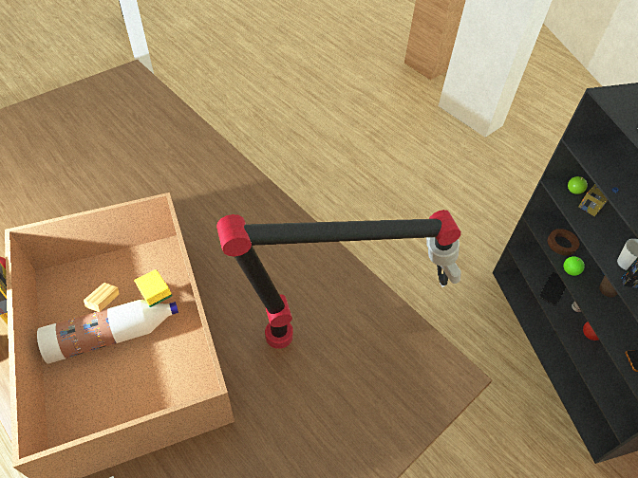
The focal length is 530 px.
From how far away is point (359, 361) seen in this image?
4.366 ft

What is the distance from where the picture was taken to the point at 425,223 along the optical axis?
112.4cm

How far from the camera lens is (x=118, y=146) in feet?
5.876

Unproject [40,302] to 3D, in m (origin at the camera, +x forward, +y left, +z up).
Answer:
(1.406, 0.723, -0.164)

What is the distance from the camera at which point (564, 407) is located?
203.1 cm

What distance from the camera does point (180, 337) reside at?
1355mm

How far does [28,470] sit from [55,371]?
0.298 metres

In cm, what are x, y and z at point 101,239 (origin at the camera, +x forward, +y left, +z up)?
(146.5, 59.2, -0.1)

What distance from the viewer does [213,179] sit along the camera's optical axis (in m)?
1.712

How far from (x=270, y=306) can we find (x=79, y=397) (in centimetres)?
49.6

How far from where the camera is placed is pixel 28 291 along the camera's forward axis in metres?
1.349

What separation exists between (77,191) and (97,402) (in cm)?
70.9

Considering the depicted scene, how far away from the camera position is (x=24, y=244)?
4.535 feet

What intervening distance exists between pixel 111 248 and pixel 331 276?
24.53 inches

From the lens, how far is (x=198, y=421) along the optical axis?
1151 millimetres

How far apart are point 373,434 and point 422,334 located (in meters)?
0.303

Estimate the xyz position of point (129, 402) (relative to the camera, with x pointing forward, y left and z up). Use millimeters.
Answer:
(1246, 439, -381)
